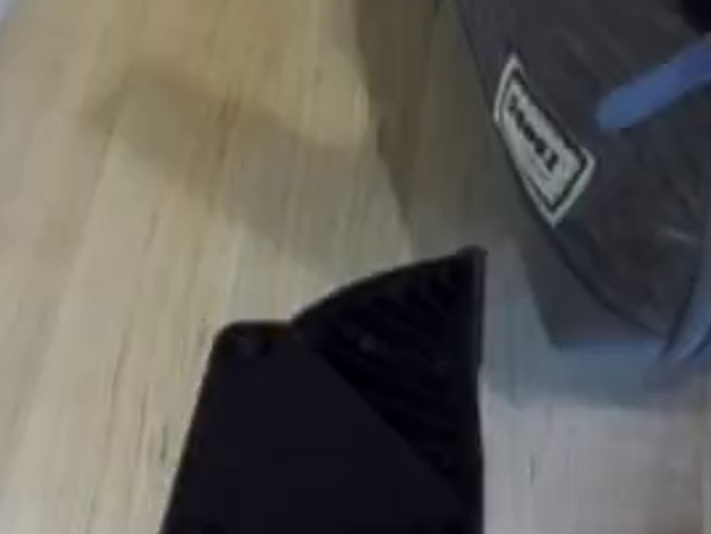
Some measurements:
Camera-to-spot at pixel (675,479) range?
Its depth is about 262 millimetres.
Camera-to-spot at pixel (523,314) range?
Its depth is about 282 millimetres.
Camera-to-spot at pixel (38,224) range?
Its depth is about 296 millimetres.
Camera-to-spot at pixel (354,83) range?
Its depth is about 314 millimetres.
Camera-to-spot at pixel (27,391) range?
Its depth is about 276 millimetres.
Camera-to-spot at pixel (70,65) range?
Its depth is about 318 millimetres.
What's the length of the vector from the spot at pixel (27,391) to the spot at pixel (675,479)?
Best guess: 178 millimetres.
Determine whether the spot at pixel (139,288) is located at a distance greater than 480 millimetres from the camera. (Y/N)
N
